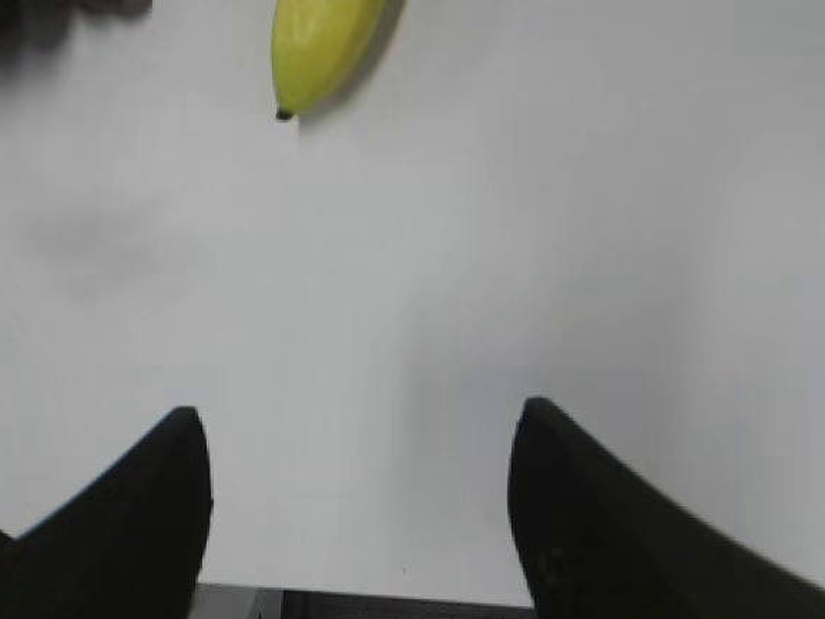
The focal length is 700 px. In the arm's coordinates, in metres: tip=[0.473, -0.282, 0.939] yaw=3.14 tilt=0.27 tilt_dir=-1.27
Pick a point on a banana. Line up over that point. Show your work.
Banana: pixel (322, 36)
Going straight down, the gripper lands at: (390, 315)
Gap right in the picture ≈ -0.021 m
Gap up in the picture ≈ 0.097 m
Picture right, in the arm's axes = (cos(yaw), sin(yaw)) = (cos(3.14), sin(3.14)) = (-1.000, 0.002)
Picture up, in the arm's axes = (-sin(yaw), cos(yaw)) = (-0.002, -1.000)
Move = gap right × picture right + gap up × picture up = -0.021 × (-1.000, 0.002) + 0.097 × (-0.002, -1.000) = (0.021, -0.097) m
Target = tip + move = (0.473, -0.282) + (0.021, -0.097) = (0.494, -0.379) m
Distance to move = √(0.021² + (-0.097)²) = 0.099 m
Lined up already (within 0.02 m)? 0.099 ≥ 0.02, so no
